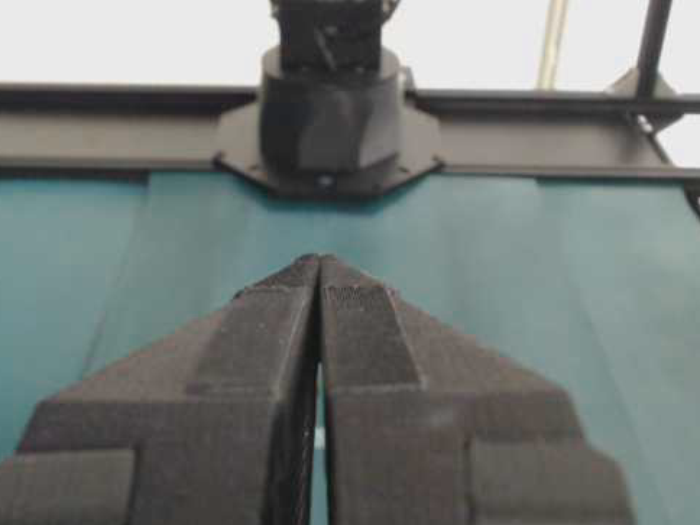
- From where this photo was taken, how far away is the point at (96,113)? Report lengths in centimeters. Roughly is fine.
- Approximately 76 cm.
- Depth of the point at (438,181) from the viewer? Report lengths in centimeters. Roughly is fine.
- Estimated at 68 cm.
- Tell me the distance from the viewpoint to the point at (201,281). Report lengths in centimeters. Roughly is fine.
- Looks like 56 cm.
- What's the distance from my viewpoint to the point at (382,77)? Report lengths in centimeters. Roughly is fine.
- The point at (382,77) sits about 63 cm away.
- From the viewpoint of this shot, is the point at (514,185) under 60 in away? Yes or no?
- Yes.
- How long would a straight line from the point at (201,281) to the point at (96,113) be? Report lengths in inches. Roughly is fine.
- Just about 11 in.
